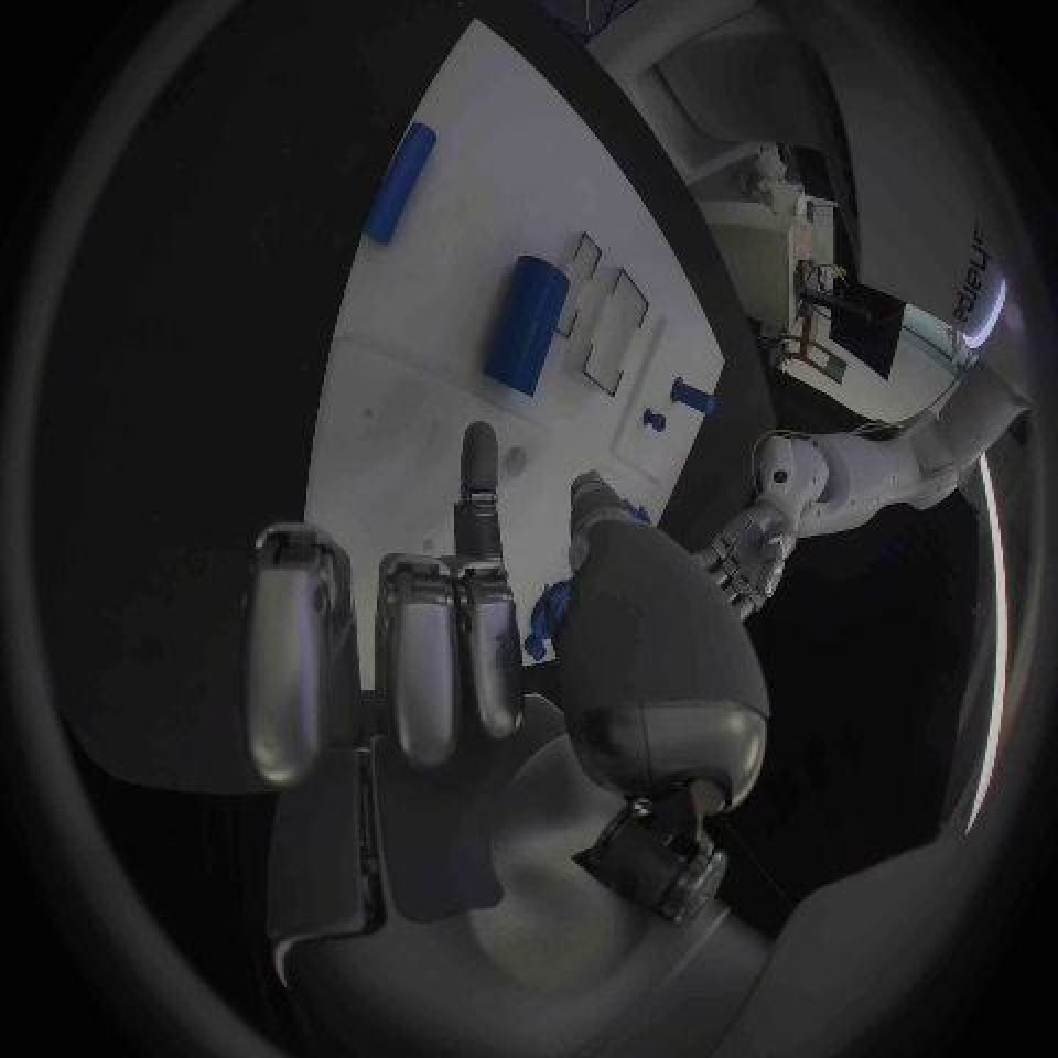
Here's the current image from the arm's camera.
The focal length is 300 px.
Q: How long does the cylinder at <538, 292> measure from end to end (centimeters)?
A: Best guess, 5.7 centimeters.
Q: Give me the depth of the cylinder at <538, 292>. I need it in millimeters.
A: Roughly 138 millimeters from the viewpoint.
